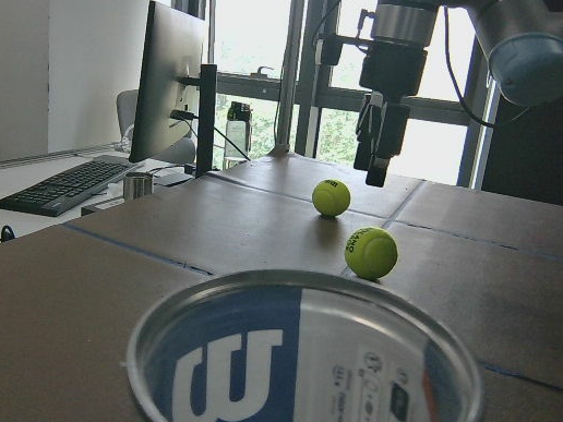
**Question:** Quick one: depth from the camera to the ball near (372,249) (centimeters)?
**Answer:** 63.8

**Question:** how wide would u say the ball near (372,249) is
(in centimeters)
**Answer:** 6.4

